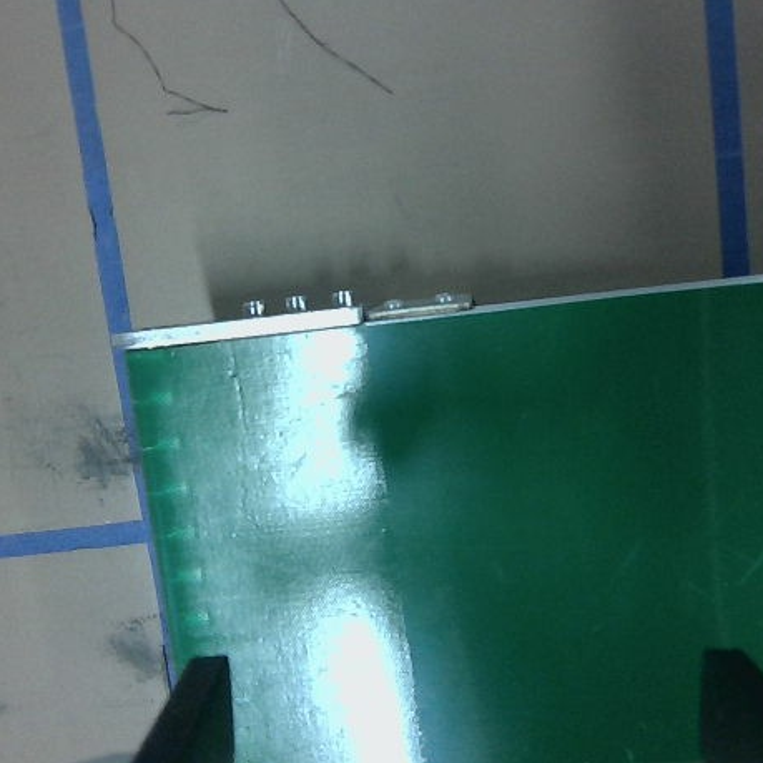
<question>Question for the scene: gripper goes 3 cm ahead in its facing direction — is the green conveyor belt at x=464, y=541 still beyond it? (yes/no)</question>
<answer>yes</answer>
